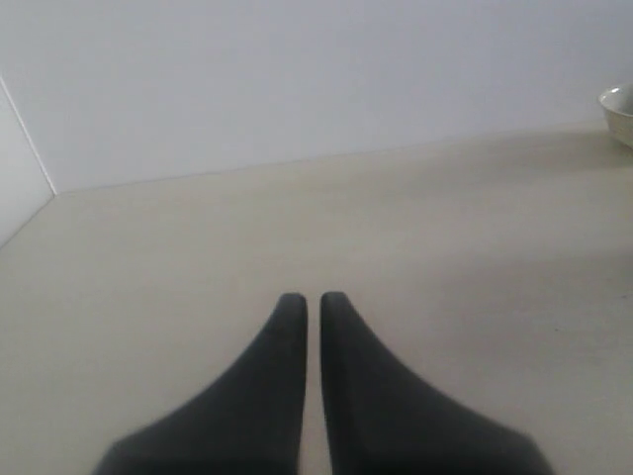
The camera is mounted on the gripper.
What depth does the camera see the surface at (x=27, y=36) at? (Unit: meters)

0.621 m

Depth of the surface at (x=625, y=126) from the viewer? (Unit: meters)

0.546 m

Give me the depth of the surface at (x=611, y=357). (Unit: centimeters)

32.9 cm

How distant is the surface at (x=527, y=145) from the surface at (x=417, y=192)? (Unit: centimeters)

17.9 cm

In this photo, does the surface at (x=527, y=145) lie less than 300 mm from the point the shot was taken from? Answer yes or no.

No

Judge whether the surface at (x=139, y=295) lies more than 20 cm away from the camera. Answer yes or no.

Yes

